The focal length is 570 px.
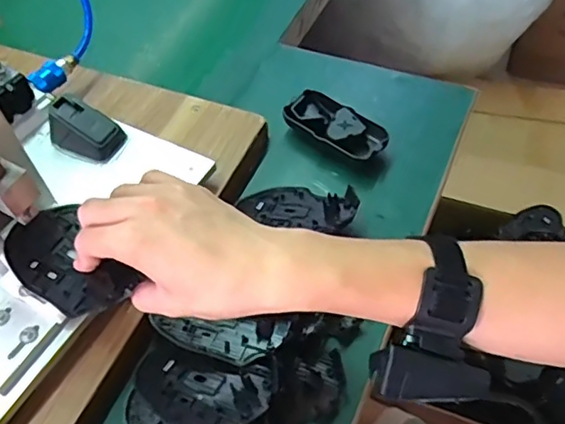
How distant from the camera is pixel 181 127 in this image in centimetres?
58.2

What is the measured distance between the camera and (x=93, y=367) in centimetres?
43.4

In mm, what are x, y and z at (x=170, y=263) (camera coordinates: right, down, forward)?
(-68, 31, 345)

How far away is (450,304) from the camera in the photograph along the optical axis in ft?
1.113

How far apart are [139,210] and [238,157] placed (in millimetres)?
213

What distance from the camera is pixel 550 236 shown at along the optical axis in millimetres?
871

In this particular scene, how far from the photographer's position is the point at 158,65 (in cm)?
65.2

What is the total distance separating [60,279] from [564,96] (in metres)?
1.319

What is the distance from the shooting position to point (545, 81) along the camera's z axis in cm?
182.2

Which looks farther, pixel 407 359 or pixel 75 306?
pixel 75 306

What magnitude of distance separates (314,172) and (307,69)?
134 millimetres

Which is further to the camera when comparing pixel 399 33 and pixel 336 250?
pixel 399 33

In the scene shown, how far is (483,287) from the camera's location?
1.129ft

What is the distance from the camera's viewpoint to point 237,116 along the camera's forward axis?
1.909 feet

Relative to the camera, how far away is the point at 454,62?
1.345 meters

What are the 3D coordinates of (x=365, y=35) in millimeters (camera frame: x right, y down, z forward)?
(188, -400, 1294)

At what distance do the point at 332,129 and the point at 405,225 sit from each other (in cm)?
12.4

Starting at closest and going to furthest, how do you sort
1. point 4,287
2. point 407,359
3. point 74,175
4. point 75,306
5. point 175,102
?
point 407,359 → point 75,306 → point 4,287 → point 74,175 → point 175,102

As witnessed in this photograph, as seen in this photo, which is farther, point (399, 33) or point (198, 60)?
point (399, 33)

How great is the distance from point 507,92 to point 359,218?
2.927 ft

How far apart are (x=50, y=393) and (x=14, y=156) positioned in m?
0.175

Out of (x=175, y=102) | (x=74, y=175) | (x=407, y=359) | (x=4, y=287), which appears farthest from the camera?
(x=175, y=102)

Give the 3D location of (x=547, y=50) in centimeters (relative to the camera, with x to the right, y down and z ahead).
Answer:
(79.5, -48.3, 171.0)
